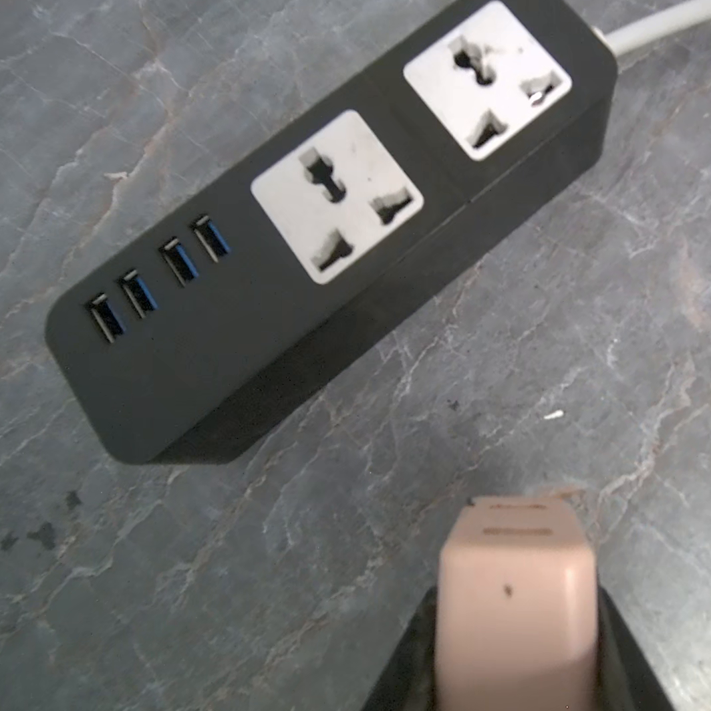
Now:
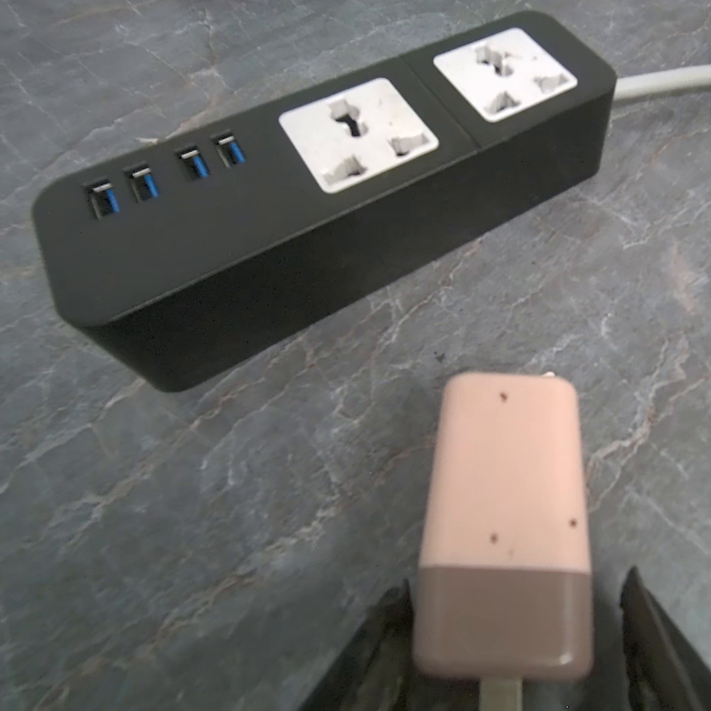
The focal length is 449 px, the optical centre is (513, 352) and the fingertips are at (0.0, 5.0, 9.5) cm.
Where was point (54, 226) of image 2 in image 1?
[72, 359]
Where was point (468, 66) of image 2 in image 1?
[444, 74]
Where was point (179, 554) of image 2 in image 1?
[264, 606]
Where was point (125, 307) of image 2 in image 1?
[161, 445]
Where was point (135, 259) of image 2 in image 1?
[156, 388]
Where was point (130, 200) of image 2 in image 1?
[132, 316]
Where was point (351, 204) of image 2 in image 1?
[347, 294]
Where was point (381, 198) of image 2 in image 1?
[375, 280]
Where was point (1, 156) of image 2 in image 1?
out of view
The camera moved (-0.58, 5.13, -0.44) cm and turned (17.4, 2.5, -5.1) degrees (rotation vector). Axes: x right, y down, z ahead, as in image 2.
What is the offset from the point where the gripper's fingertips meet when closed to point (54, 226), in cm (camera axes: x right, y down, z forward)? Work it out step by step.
Same point in image 1: (72, 359)
Lens distortion: small
With the camera's turn undone = (72, 359) rotated by (-17.4, -2.5, 5.1) degrees = (8, 459)
Shift in y = 459 - 226 = 233 px
Pixels from centre = 459 - 352 = 107 px
Depth = (focal length × move down - pixels from centre × move ahead) / shift = (449 × 5.13 - 107 × (-0.44)) / 233 = (2303.37 - (-47.08)) / 233 = 2350.45 / 233 = 10.1 cm
Right of the camera = (x - centre x) × depth / focal length = (54 - 513) × 10.1 / 449 = -10.3 cm
Down from the camera = (y - centre y) × depth / focal length = (226 - 352) × 10.1 / 449 = -2.8 cm
From the fingertips = (right, down, depth) - fingertips = (-10.3, -2.8, 10.1) - (0.0, 5.0, 9.5) = (-10.3, -7.8, 0.6) cm
Is that point where the fingertips would close? no
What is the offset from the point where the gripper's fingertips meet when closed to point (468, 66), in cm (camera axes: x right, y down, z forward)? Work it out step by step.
Same point in image 1: (444, 74)
Lens distortion: small
With the camera's turn undone = (444, 74) rotated by (-17.4, -2.5, 5.1) degrees = (450, 231)
Shift in y = 231 - 66 = 165 px
Pixels from centre = 231 - 352 = -121 px
Depth = (focal length × move down - pixels from centre × move ahead) / shift = (449 × 5.13 - (-121) × (-0.44)) / 165 = (2303.37 - 53.24) / 165 = 2250.13 / 165 = 13.6 cm
Right of the camera ≈ -1.4 cm
Down from the camera ≈ -8.1 cm
From the fingertips = (right, down, depth) - fingertips = (-1.4, -8.1, 13.6) - (0.0, 5.0, 9.5) = (-1.4, -13.1, 4.1) cm
Is that point where the fingertips would close? no
